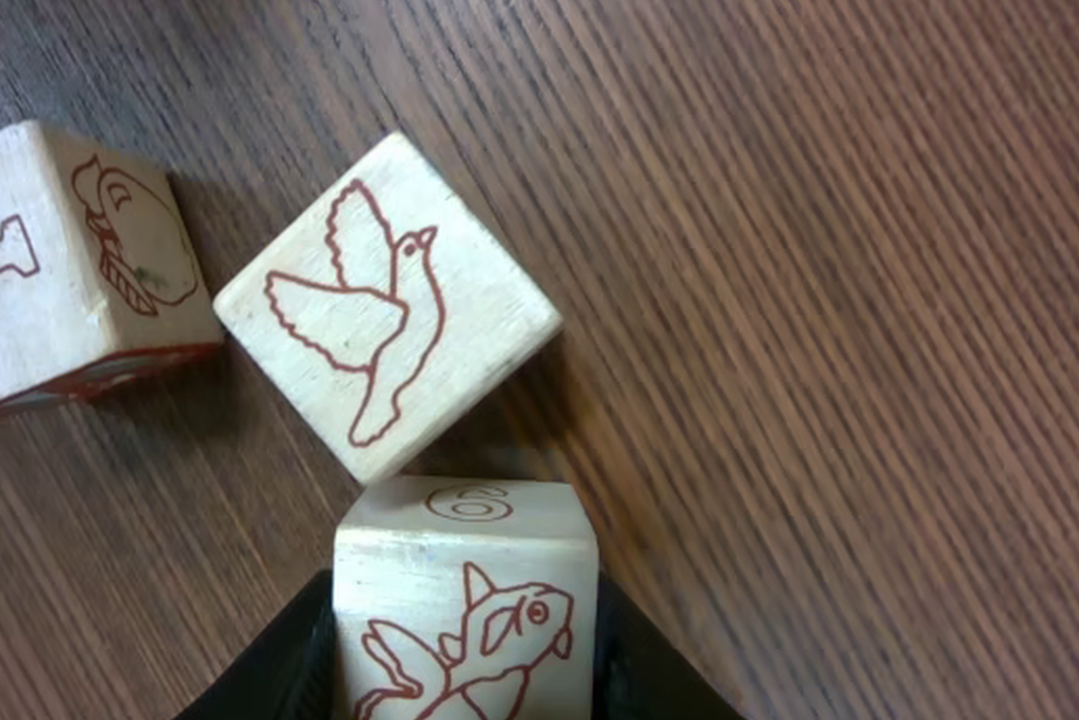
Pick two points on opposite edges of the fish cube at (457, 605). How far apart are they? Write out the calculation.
Actual size ≈ 2.9 cm
Edges: (334, 604), (595, 607)
Size in the image = √((595 - 334)² + (607 - 604)²) = 261 px
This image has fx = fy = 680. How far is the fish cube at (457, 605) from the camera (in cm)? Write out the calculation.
Distance from the camera = focal length · actual size / size in the image = 680 · 2.9 / 261 = 7.6 cm
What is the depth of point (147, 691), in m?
0.113
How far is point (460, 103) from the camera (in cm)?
10.4
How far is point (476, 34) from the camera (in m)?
0.103
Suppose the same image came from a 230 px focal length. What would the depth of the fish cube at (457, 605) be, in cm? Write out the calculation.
Distance from the camera = focal length · actual size / size in the image = 230 · 2.9 / 261 = 2.6 cm
